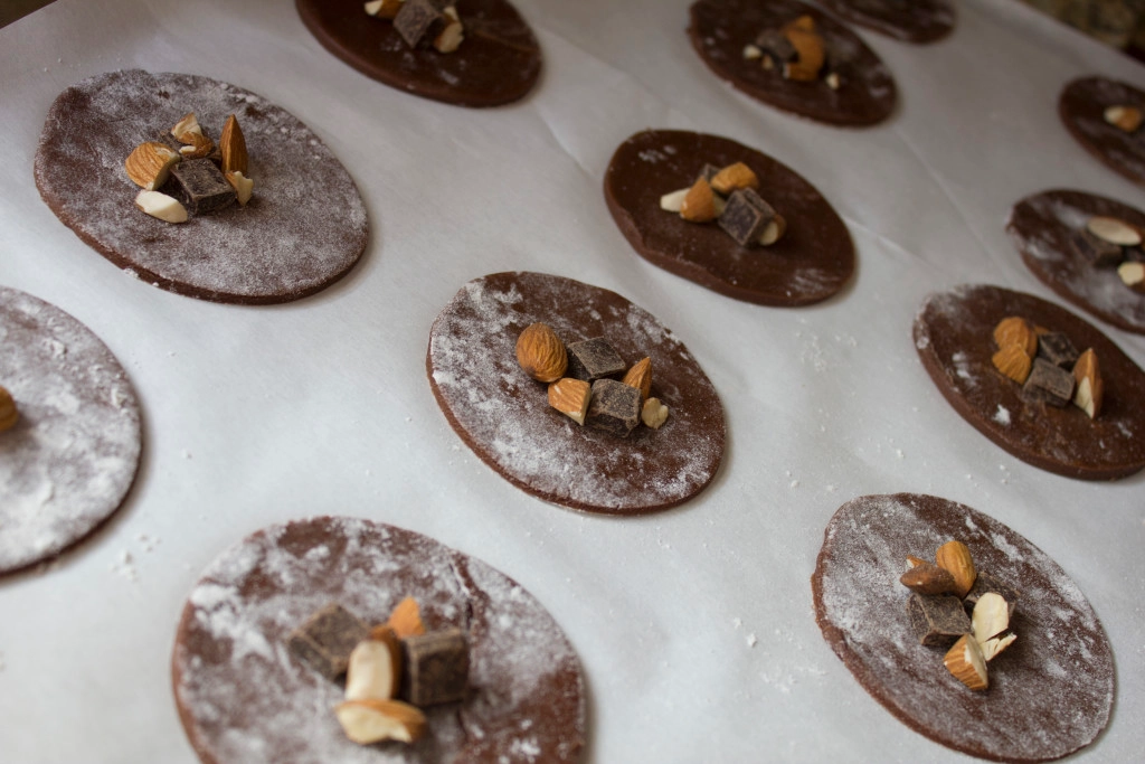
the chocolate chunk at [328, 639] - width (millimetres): 12
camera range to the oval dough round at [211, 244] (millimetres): 316
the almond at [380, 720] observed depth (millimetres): 253
